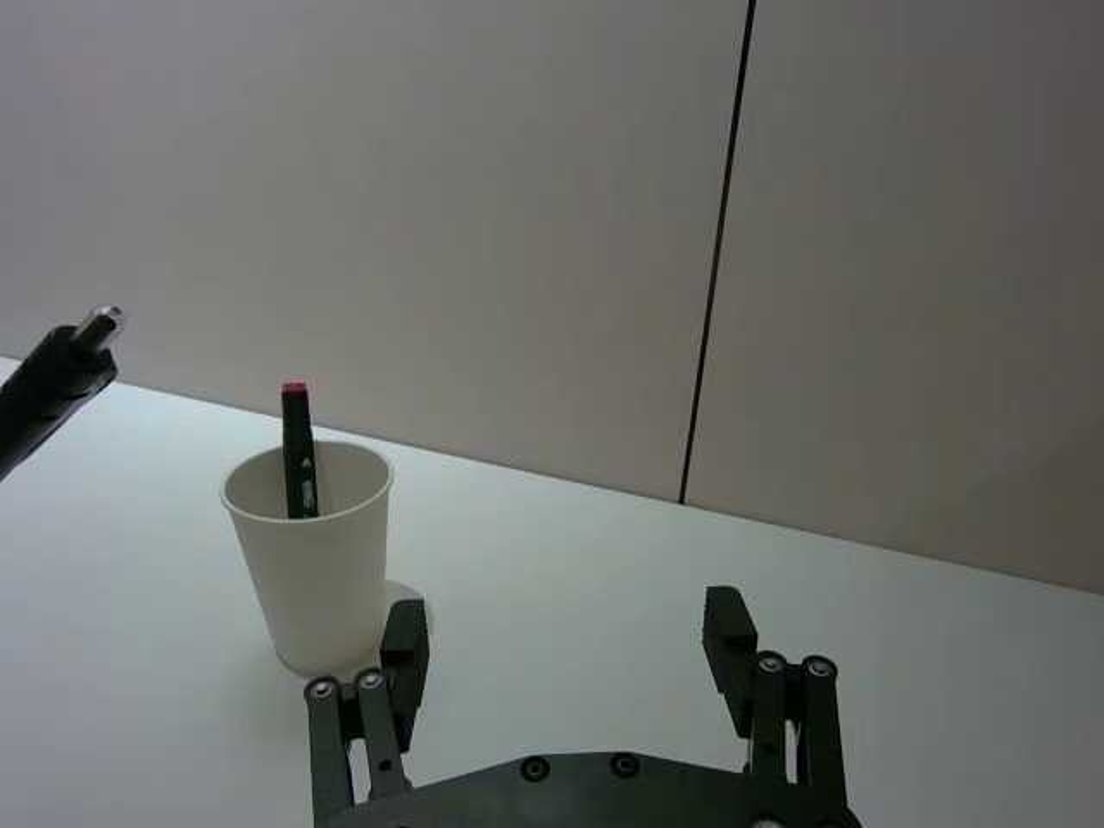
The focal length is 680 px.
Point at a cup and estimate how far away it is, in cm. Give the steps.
Pixel: (314, 561)
Edges: (244, 558), (385, 558)
Size in pixels = 385 - 244 = 141 px
Actual size: about 7.3 cm
Depth = focal length * actual size / size in pixels = 680 * 7.3 / 141 = 35.2 cm
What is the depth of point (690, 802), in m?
0.099
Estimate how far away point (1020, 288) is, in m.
0.421
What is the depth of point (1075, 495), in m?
0.459
